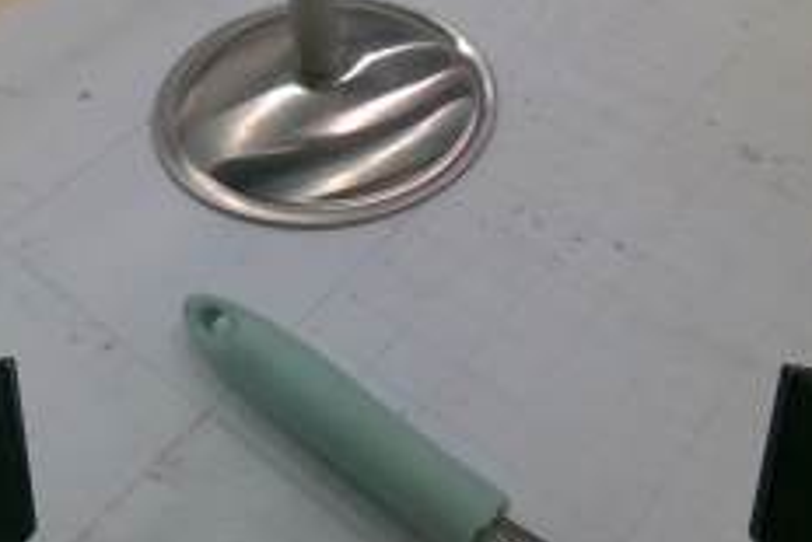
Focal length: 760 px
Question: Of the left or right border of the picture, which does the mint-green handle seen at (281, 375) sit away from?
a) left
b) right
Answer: b)

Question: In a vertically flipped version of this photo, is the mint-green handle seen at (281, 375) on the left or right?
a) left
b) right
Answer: a)

